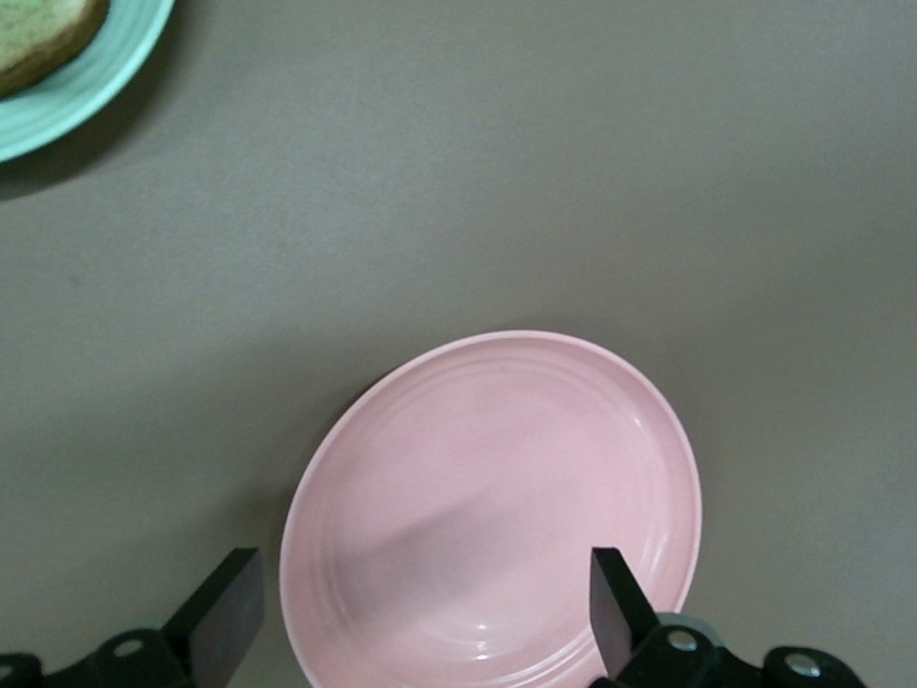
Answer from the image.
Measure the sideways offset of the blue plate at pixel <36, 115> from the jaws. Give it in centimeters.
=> left: 13.6
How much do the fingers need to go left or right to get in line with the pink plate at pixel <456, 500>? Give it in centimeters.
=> right: 0.7
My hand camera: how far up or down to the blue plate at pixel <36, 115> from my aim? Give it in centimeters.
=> up: 14.0
